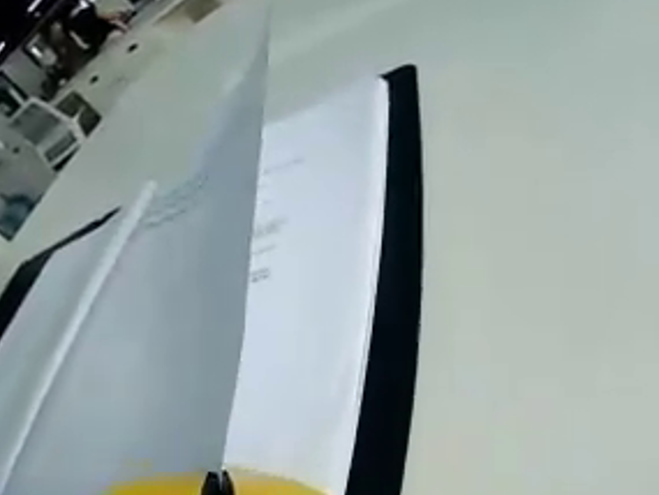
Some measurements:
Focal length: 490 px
Estimate the distance that separates the point at (260, 244) and the page at (200, 276). (in metres) Tell me briefly. The distance is about 0.034 m.
Along the viewing direction, how far away is the point at (532, 146)? (in metres) Tell me briefly. Approximately 0.173 m.
If I'm looking through this camera, how far away is the page at (200, 276)? (in metres) Tell me briefly. It's about 0.221 m away.
